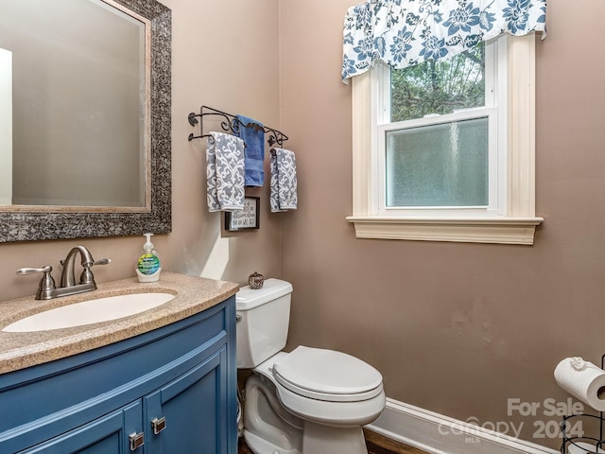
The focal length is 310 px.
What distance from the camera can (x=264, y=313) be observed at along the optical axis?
1.53m

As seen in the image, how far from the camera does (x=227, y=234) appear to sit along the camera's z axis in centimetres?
163

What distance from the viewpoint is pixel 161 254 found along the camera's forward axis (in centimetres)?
132

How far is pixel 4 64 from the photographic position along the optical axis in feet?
2.98

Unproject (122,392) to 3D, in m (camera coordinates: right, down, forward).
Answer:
(-0.40, 0.37, 0.69)

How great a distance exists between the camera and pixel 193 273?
1.45 m

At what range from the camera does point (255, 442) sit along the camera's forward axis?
5.01 feet

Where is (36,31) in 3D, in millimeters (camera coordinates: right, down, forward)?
(-840, -616, 975)

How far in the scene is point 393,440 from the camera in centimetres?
159

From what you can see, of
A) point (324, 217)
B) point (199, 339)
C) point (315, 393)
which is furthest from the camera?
point (324, 217)

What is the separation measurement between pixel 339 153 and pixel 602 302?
1316mm

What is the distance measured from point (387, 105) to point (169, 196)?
3.93 ft

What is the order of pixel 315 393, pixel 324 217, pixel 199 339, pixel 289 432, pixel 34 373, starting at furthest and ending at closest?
1. pixel 324 217
2. pixel 289 432
3. pixel 315 393
4. pixel 199 339
5. pixel 34 373

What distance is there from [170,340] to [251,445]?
3.47 ft

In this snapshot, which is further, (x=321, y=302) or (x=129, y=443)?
(x=321, y=302)

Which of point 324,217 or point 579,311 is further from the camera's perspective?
point 324,217

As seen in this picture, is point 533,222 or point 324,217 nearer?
point 533,222

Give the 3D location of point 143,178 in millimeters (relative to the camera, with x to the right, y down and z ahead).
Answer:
(-644, -197, 1248)

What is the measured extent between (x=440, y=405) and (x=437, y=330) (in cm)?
37

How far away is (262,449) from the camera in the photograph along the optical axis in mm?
1489

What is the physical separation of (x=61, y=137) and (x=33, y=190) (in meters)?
0.20

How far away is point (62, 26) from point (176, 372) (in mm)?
1176

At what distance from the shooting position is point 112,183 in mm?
1163
